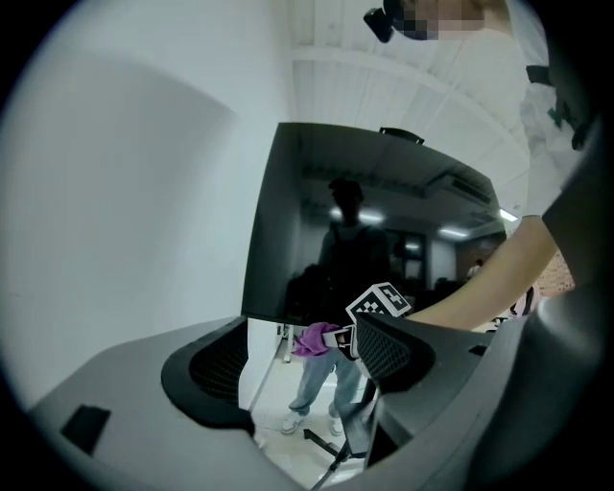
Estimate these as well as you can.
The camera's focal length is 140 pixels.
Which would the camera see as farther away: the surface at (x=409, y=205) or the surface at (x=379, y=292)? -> The surface at (x=409, y=205)
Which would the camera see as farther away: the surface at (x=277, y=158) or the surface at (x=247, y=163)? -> The surface at (x=247, y=163)
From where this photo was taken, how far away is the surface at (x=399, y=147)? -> 44.5 centimeters
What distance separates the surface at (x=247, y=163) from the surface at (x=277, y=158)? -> 19.1 centimeters
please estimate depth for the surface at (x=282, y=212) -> 40.5 centimeters
